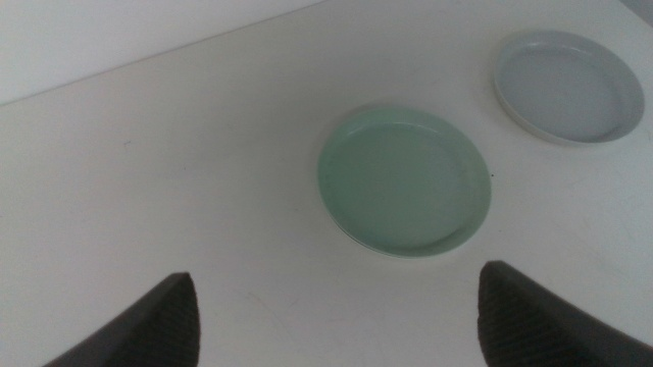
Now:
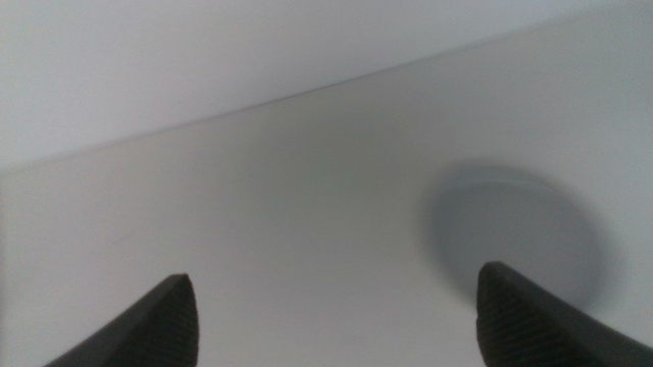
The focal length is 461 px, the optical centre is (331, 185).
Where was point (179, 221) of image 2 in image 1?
[45, 204]
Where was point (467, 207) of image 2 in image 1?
[352, 155]
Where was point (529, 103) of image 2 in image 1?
[405, 48]
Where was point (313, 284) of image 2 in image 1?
[202, 251]
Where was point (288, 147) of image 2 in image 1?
[163, 111]
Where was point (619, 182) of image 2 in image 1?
[489, 118]
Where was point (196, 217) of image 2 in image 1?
[65, 197]
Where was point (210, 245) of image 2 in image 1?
[84, 225]
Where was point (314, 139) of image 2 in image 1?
[192, 100]
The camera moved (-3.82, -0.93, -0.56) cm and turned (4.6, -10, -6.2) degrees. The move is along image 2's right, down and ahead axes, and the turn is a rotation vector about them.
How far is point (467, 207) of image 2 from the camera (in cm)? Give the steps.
Match in image 1: (352, 155)
Lens distortion: small
With the camera's turn undone = (352, 155) rotated by (-4.6, 10, 6.2) degrees = (435, 199)
Disparity in x = 435 - 467 = -32 px
Pixels from centre = 435 - 331 = 104 px
Depth = (focal length * move right - pixels from centre * move ahead) / disparity = (461 * (-3.82) - 104 * (-0.56)) / (-32) = (-1761.02 - (-58.24)) / (-32) = -1702.78 / (-32) = 53.2 cm
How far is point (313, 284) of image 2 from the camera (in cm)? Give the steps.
Match in image 1: (202, 251)
Lens distortion: small
With the camera's turn undone = (202, 251) rotated by (-4.6, 10, 6.2) degrees = (276, 277)
Disparity in x = 276 - 313 = -37 px
Pixels from centre = 276 - 331 = -55 px
Depth = (focal length * move right - pixels from centre * move ahead) / disparity = (461 * (-3.82) - (-55) * (-0.56)) / (-37) = (-1761.02 - 30.8) / (-37) = -1791.82 / (-37) = 48.4 cm
